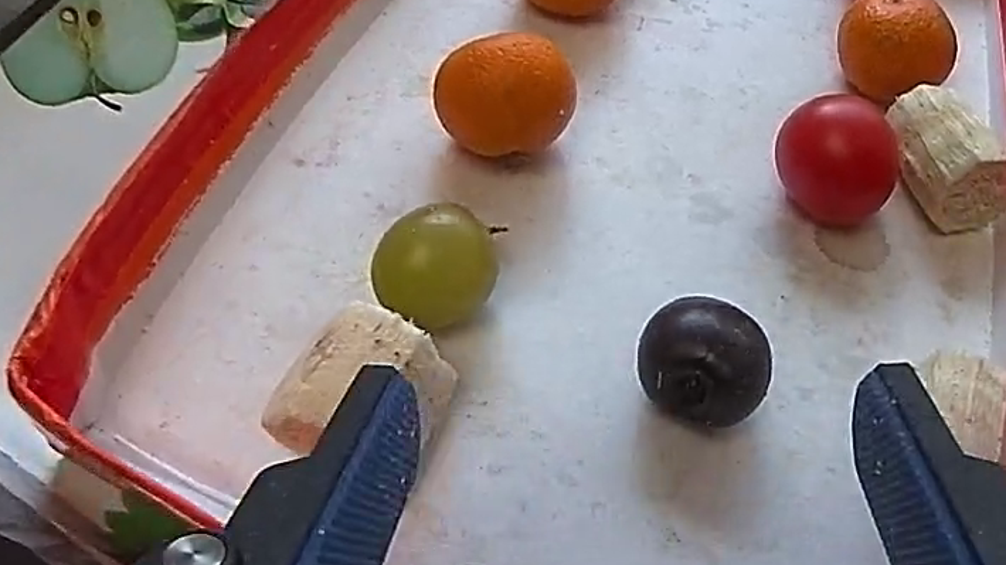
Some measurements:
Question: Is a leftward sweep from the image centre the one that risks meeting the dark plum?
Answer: no

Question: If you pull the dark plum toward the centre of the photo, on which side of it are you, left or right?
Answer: left

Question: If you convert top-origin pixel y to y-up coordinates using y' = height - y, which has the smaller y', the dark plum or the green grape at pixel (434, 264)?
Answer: the dark plum

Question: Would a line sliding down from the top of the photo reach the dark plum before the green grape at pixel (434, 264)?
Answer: no

